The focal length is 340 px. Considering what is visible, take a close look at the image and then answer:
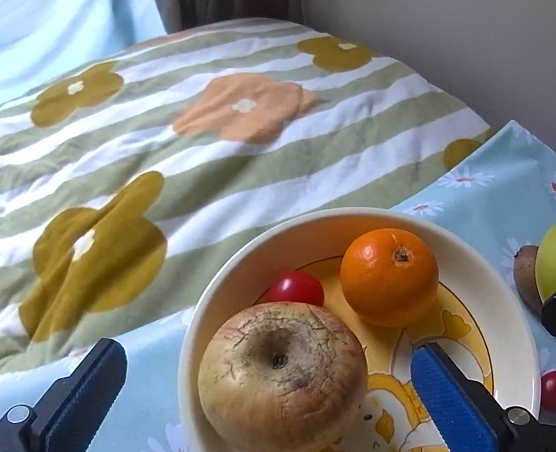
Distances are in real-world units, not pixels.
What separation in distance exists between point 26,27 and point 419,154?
1.307 metres

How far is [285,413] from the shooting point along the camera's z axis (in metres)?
0.106

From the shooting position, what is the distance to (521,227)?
0.251m

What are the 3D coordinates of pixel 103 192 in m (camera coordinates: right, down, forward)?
(-0.296, -0.060, 0.520)

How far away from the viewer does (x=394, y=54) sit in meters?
0.951

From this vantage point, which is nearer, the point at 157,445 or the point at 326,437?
the point at 326,437

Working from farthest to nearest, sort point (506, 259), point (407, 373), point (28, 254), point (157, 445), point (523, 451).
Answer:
1. point (28, 254)
2. point (506, 259)
3. point (407, 373)
4. point (157, 445)
5. point (523, 451)

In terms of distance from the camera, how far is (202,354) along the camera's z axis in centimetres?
15.4

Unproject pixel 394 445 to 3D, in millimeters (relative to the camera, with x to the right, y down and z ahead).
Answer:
(63, 116, 146)

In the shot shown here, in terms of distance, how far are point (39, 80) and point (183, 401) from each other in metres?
1.335

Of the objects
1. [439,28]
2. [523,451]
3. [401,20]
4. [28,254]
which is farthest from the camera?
[401,20]

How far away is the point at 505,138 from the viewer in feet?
1.108

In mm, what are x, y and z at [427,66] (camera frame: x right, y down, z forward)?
(450, -487, 871)

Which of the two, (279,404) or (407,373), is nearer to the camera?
(279,404)

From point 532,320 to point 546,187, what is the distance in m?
0.183

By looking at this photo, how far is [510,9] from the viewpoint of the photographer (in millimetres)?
549

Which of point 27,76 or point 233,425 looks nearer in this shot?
point 233,425

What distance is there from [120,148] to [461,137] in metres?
0.656

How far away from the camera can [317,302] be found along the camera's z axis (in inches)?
7.05

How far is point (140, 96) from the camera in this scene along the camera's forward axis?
69.4cm

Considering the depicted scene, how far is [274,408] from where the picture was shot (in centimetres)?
10.7

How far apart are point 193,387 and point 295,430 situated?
0.058m

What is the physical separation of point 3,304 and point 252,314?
19.27 inches
